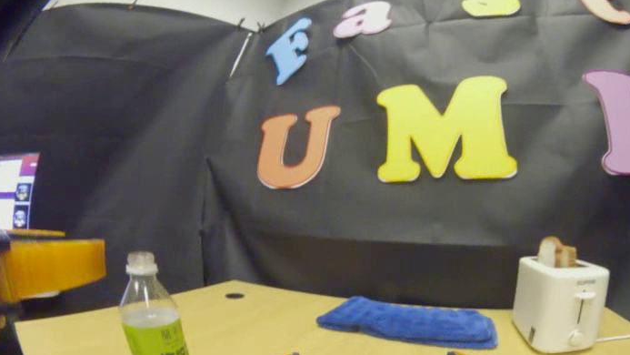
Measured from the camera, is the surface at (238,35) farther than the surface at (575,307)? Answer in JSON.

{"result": true}

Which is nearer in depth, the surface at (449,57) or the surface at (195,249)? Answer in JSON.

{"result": "surface at (449,57)"}

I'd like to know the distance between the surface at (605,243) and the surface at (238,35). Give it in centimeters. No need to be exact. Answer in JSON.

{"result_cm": 186}

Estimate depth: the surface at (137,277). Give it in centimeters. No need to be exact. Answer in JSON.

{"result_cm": 22}

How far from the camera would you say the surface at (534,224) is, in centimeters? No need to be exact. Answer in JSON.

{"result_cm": 48}

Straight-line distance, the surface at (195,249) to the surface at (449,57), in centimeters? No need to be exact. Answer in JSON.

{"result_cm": 116}

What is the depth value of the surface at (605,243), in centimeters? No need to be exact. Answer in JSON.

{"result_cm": 37}

